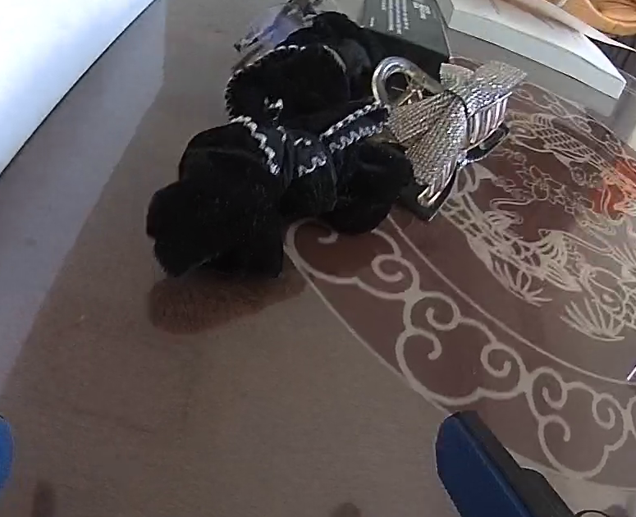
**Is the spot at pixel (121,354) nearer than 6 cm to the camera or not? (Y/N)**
N

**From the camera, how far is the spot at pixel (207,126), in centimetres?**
about 23 cm

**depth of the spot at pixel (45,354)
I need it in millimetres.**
about 137 mm

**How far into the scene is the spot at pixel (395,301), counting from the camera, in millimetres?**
about 188 mm

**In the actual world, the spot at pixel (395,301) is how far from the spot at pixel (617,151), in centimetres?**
about 29 cm

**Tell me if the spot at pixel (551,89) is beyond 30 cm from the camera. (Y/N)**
Y

